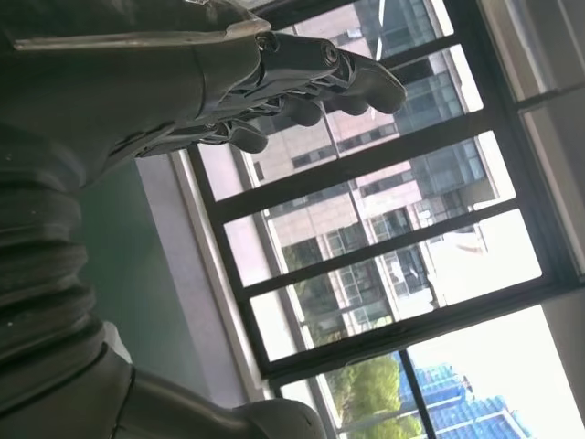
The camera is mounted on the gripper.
### What's the depth of the point at x=460, y=279 in this frame in metres? No need to be exact. Use a full sentence.
The camera is separated from the point at x=460, y=279 by 2.0 meters.

### What's the camera depth reading for the point at x=569, y=231 in metres? No need to be exact. Use a full sentence.
The camera sees the point at x=569, y=231 at a depth of 1.8 meters.

### How far does the point at x=548, y=190 sit from the point at x=428, y=215 in metres? No need to be exact. Use a full sentence.
The distance from the point at x=428, y=215 to the point at x=548, y=190 is 0.6 meters.

